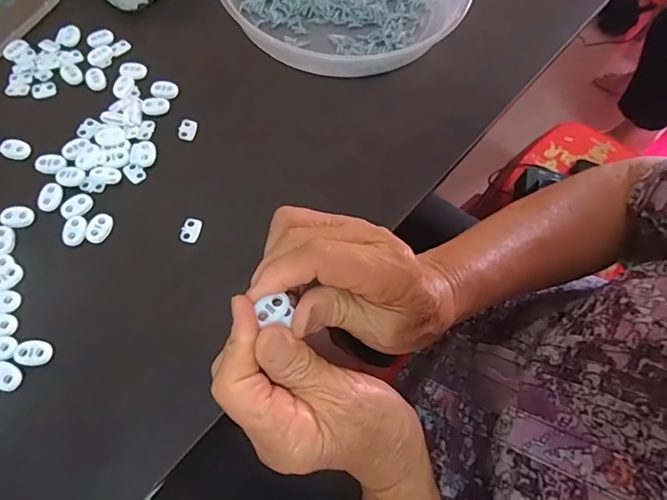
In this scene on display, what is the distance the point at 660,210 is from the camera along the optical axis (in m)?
0.304

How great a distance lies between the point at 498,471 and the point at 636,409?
81 millimetres

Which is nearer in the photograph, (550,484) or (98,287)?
(550,484)

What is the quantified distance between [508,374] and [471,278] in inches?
3.12

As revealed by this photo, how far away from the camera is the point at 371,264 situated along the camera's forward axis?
233mm

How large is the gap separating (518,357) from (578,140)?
61.9cm

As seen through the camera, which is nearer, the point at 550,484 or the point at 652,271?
the point at 550,484

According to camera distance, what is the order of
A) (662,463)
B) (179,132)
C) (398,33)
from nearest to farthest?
(662,463), (179,132), (398,33)

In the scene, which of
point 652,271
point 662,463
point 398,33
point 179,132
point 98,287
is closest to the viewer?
point 662,463

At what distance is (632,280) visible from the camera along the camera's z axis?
29.7 centimetres

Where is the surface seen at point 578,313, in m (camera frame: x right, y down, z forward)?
(0.155, 0.040, 0.313)

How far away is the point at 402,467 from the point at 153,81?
350 mm

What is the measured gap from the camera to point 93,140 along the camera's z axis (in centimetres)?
35.7

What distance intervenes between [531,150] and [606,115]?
74.7 centimetres

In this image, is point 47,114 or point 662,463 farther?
point 47,114

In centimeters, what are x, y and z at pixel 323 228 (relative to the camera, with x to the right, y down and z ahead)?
(-0.6, -1.2, 25.4)

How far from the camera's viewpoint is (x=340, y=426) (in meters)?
0.224

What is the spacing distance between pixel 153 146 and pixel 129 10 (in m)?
0.161

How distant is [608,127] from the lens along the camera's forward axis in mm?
1336

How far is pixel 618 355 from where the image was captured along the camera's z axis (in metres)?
0.263

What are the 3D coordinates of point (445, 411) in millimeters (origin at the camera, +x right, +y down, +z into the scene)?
(82, 119, 360)

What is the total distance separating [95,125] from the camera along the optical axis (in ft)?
1.210

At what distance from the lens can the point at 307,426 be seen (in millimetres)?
220
